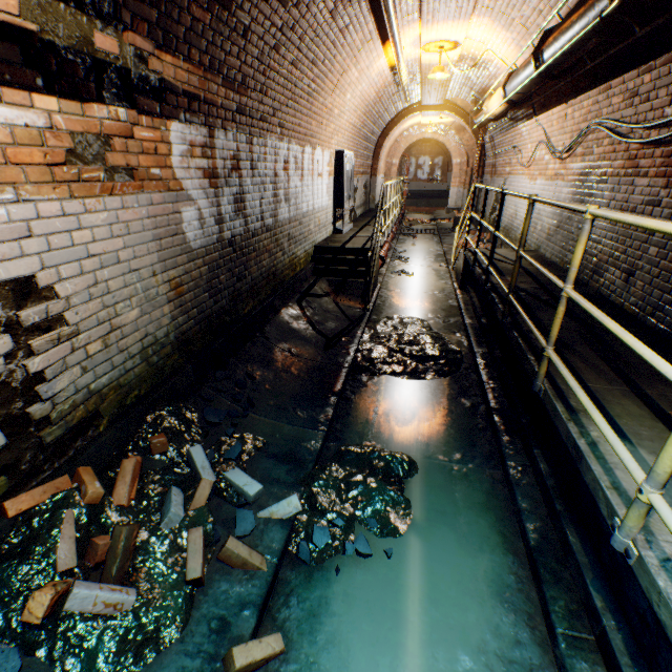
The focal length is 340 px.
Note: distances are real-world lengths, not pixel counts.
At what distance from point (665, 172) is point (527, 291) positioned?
1.71 metres

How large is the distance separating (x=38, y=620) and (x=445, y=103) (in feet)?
53.4

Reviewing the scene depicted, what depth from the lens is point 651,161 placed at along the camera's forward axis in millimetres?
3621

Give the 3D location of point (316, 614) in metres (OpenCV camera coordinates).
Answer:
(-0.12, 1.70, 2.05)

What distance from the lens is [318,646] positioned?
1.91 m

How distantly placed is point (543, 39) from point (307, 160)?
3771mm

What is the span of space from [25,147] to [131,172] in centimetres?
74

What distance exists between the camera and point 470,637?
1.95 metres

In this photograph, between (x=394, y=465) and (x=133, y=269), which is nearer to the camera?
(x=133, y=269)

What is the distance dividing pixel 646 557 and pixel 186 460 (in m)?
2.84

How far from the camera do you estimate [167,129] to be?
2.79 m

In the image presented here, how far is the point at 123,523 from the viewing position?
2.10m

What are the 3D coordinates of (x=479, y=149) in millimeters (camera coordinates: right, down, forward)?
(5209, -6773, 12211)

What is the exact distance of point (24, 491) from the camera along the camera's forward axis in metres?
2.00

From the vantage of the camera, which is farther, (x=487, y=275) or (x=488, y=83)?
(x=488, y=83)

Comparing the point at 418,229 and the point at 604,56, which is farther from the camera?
the point at 418,229

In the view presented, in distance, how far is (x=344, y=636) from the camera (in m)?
1.95

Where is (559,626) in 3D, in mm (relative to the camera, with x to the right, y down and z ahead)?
(1257, 1635, 1893)

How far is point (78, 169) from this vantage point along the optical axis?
2090 millimetres

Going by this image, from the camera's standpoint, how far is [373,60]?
6.76m

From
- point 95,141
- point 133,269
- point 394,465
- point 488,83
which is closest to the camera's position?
point 95,141

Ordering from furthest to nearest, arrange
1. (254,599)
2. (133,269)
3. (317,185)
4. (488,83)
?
(488,83), (317,185), (133,269), (254,599)

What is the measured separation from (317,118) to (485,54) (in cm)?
408
